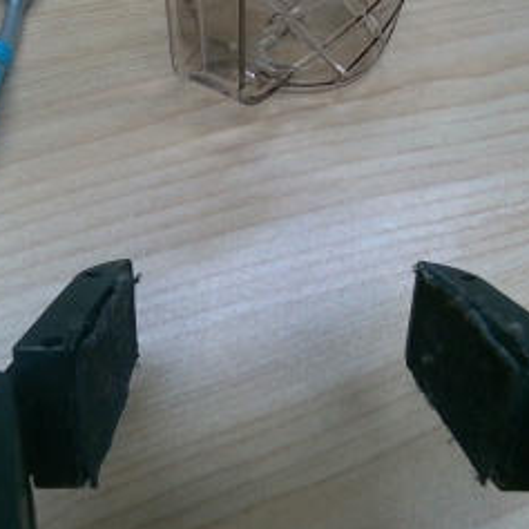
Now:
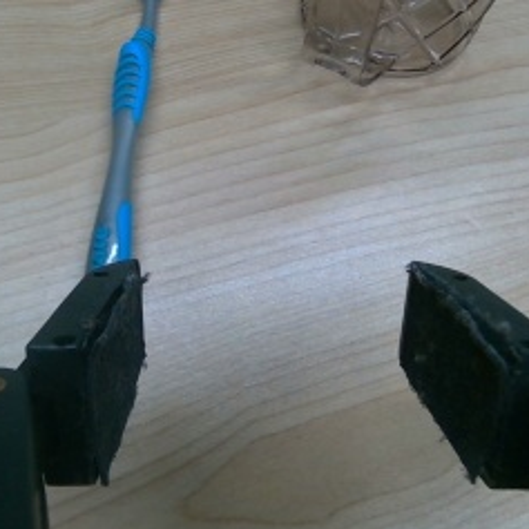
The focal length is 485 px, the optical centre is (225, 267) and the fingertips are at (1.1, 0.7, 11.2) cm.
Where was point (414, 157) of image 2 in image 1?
[315, 188]
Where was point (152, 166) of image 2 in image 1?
out of view
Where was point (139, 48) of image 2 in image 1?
out of view
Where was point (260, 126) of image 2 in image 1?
[131, 155]
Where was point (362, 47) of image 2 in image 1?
[254, 59]
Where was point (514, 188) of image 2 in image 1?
[432, 222]
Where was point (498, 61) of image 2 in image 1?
[418, 72]
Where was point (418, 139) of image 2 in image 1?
[321, 165]
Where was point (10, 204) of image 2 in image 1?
out of view
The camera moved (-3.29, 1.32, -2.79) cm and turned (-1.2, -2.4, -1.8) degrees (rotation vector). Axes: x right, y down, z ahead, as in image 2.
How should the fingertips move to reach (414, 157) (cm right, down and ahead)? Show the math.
In image 1: (315, 188)
Lens distortion: small
With the camera's turn undone = (315, 188) rotated by (1.2, 2.4, 1.8) degrees = (339, 180)
Disparity in x = 339 - 414 = -75 px
Pixels from centre = 339 - 225 = 114 px
Depth = (focal length * move right - pixels from centre * move ahead) / disparity = (485 * (-3.29) - 114 * (-2.79)) / (-75) = (-1595.65 - (-318.06)) / (-75) = -1277.59 / (-75) = 17.0 cm
Right of the camera = (x - centre x) * depth / focal length = (414 - 225) * 17.0 / 485 = 6.6 cm
Down from the camera = (y - centre y) * depth / focal length = (157 - 267) * 17.0 / 485 = -3.9 cm
Offset = (right, down, depth) - fingertips = (6.6, -3.9, 17.0) - (1.1, 0.7, 11.2) = (5.5, -4.6, 5.8) cm
Between the fingers? no
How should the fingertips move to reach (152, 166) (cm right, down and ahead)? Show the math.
In image 1: out of view, so can't triangulate
Estimated depth: about 16.0 cm
Right of the camera = (x - centre x) * depth / focal length = (152 - 225) * 16.0 / 485 = -2.4 cm
Down from the camera = (y - centre y) * depth / focal length = (166 - 267) * 16.0 / 485 = -3.3 cm
Offset = (right, down, depth) - fingertips = (-2.4, -3.3, 16.0) - (1.1, 0.7, 11.2) = (-3.5, -4.0, 4.8) cm
Between the fingers? no
